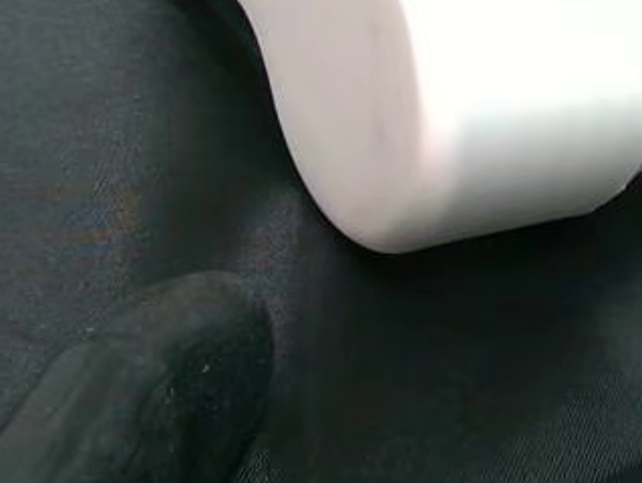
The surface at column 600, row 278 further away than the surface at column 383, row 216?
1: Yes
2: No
1: Yes
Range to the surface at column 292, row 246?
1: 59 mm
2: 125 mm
2: 125 mm
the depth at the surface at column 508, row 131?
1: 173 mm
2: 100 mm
2: 100 mm
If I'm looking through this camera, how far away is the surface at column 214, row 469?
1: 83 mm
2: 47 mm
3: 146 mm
1: 83 mm
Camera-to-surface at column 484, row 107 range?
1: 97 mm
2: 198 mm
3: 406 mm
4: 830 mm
1: 97 mm
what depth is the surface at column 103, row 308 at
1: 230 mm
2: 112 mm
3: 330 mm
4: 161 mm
2: 112 mm
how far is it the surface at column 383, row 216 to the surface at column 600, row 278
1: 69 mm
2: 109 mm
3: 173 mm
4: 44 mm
4: 44 mm
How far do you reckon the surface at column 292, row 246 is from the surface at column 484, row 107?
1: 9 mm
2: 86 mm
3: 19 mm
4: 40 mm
4: 40 mm
